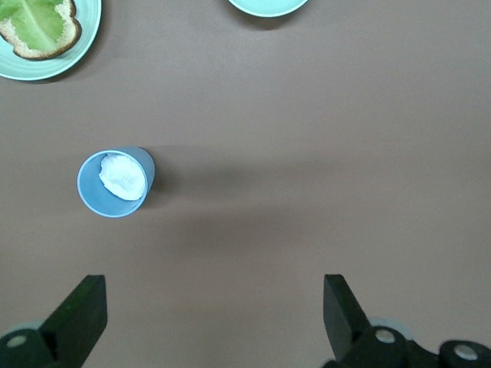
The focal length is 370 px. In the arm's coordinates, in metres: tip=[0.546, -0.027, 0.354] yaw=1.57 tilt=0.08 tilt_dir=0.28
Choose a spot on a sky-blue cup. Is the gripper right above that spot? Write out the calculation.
Sky-blue cup: at (101, 201)
Where the gripper would land: (226, 145)
Gap right in the image ≈ -0.154 m
Gap up in the image ≈ -0.052 m
Image right, in the arm's axes = (cos(yaw), sin(yaw)) = (cos(1.57), sin(1.57)) = (0.001, 1.000)
Image up, in the arm's axes = (-sin(yaw), cos(yaw)) = (-1.000, 0.001)
Move = gap right × image right + gap up × image up = -0.154 × (0.001, 1.000) + (-0.052) × (-1.000, 0.001) = (0.052, -0.154) m
Target = tip + move = (0.546, -0.027) + (0.052, -0.154) = (0.598, -0.181) m
Distance to move = √(0.052² + (-0.154)²) = 0.163 m
Lined up (within 0.02 m)? 0.163 ≥ 0.02, so no
